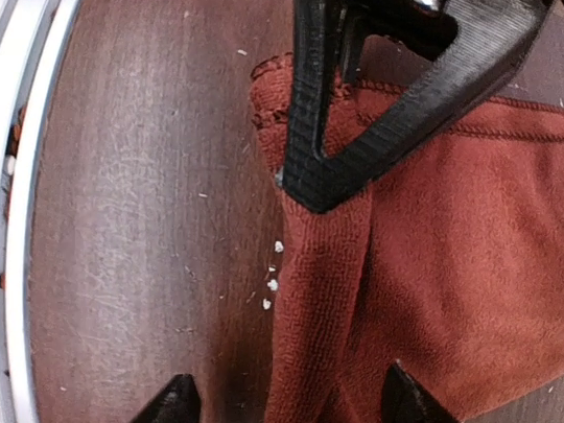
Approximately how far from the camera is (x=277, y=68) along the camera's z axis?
0.343 ft

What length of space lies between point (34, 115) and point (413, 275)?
179 mm

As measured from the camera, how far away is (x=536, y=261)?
15.1cm

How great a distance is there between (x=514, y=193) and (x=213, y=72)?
15.6cm

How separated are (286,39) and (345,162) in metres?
0.089

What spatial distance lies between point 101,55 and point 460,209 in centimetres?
17.7

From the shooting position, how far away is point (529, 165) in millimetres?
159

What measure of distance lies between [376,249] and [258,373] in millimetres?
69

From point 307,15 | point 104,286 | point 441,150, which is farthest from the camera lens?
point 441,150

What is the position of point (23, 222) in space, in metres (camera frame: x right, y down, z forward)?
(-0.110, 0.005, 0.123)

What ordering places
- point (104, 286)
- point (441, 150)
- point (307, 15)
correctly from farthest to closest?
point (441, 150) → point (104, 286) → point (307, 15)

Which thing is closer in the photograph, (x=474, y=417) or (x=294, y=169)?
(x=294, y=169)

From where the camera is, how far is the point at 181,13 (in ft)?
0.465

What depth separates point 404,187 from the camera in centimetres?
14.3

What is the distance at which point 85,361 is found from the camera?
122mm

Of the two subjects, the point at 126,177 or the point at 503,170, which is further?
the point at 503,170

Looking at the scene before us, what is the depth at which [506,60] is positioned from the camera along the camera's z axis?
0.202 ft

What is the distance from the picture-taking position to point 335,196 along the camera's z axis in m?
0.092

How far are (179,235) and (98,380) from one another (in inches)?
2.82

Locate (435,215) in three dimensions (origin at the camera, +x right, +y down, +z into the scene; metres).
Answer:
(0.067, 0.002, 0.145)

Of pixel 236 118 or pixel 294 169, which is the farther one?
pixel 236 118

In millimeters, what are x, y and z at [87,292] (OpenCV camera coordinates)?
(-78, 33, 125)

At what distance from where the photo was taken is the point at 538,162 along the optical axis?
0.161 meters
